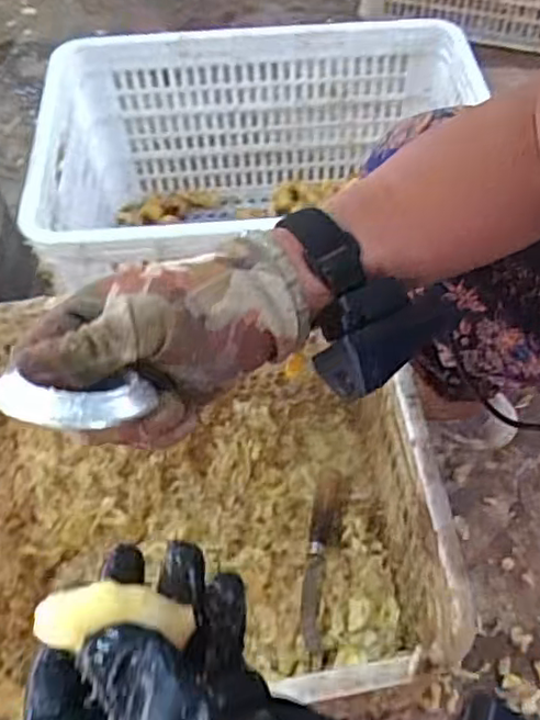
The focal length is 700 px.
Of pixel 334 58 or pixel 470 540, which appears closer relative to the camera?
pixel 470 540

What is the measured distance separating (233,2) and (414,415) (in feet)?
3.694

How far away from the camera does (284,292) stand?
33.0 centimetres

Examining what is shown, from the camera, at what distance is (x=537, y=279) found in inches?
17.25

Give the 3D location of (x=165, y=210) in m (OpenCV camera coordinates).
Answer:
(-0.155, -0.224, 1.036)

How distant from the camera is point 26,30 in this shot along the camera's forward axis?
1.319 m

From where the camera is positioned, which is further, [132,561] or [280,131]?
[280,131]

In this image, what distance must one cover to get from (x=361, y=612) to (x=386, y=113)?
2.259 feet

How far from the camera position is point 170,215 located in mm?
1038

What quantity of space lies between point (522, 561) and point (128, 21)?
49.76 inches

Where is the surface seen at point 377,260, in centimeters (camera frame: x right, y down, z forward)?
(5.4, -5.1, 34.7)

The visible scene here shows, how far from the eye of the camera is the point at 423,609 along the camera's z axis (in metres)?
0.602

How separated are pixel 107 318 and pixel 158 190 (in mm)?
793

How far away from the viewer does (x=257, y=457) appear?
0.782 m

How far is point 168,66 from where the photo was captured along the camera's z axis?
89.4cm

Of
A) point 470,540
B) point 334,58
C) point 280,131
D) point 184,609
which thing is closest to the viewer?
point 184,609

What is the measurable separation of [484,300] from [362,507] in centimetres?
35.9

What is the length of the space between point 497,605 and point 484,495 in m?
0.121

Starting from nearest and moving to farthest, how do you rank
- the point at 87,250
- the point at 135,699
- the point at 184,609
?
the point at 135,699 → the point at 184,609 → the point at 87,250

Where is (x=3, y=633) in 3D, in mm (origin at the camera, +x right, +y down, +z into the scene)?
(-254, 262, 713)

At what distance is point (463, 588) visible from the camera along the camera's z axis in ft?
1.615

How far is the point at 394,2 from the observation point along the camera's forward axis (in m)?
1.305
